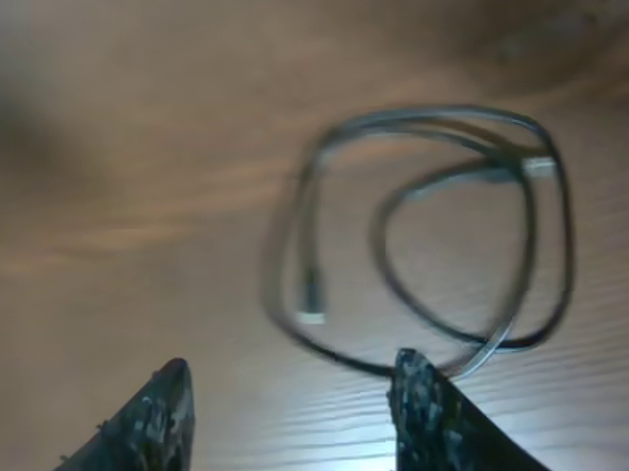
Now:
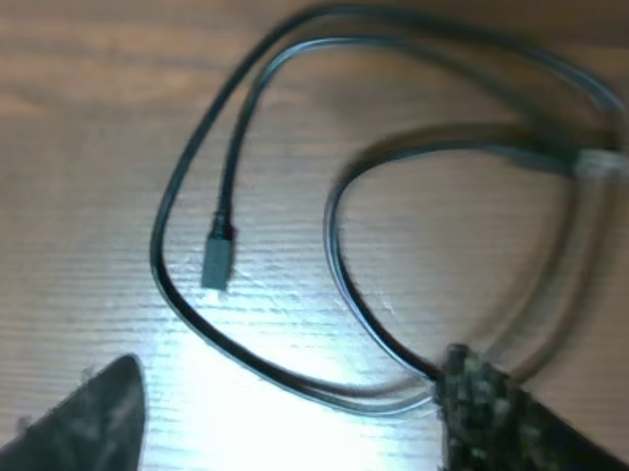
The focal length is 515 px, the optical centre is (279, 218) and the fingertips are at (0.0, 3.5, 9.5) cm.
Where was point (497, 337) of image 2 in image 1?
[517, 306]
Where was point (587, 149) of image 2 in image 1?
[528, 160]
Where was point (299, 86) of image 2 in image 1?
[341, 171]
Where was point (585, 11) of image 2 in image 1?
[500, 80]
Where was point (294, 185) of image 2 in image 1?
[352, 234]
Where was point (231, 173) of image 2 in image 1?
[311, 236]
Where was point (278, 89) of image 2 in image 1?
[330, 176]
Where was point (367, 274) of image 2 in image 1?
[415, 281]
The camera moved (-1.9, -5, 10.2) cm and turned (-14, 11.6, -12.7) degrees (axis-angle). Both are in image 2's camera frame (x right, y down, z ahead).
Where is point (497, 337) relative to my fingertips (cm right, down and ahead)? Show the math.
In image 1: (517, 306)
Lens distortion: small
Corrected for the turn = (517, 306) rotated by (14, -11.6, 12.7) degrees = (387, 213)
Disparity in y = 213 − 337 = -124 px
Pixels from centre = 213 − 218 = -5 px
Depth = (focal length × move down − pixels from centre × move ahead) ÷ disparity = (515 × (-5) − (-5) × 10.2) ÷ (-124) = (-2575 − (-51)) ÷ (-124) = -2524 ÷ (-124) = 20.4 cm
Right of the camera = (x − centre x) × depth ÷ focal length = (497 − 279) × 20.4 ÷ 515 = 8.6 cm
Down from the camera = (y − centre y) × depth ÷ focal length = (337 − 218) × 20.4 ÷ 515 = 4.7 cm
From the fingertips = (right, down, depth) − fingertips = (8.6, 4.7, 20.4) − (0.0, 3.5, 9.5) = (8.6, 1.2, 10.9) cm
Would closing now pinch that exact spot? no
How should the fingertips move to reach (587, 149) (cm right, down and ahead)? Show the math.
In image 1: (528, 160)
Lens distortion: small
Corrected for the turn = (528, 160) rotated by (14, -11.6, 12.7) degrees = (438, 81)
Disparity in x = 438 − 587 = -149 px
Pixels from centre = 438 − 279 = 159 px
Depth = (focal length × move right − pixels from centre × move ahead) ÷ disparity = (515 × (-1.9) − 159 × 10.2) ÷ (-149) = (-978.5 − 1621.8) ÷ (-149) = -2600.3 ÷ (-149) = 17.5 cm
Right of the camera = (x − centre x) × depth ÷ focal length = (587 − 279) × 17.5 ÷ 515 = 10.5 cm
Down from the camera = (y − centre y) × depth ÷ focal length = (149 − 218) × 17.5 ÷ 515 = -2.3 cm
From the fingertips = (right, down, depth) − fingertips = (10.5, -2.3, 17.5) − (0.0, 3.5, 9.5) = (10.5, -5.8, 8.0) cm
Would closing now pinch that exact spot? no
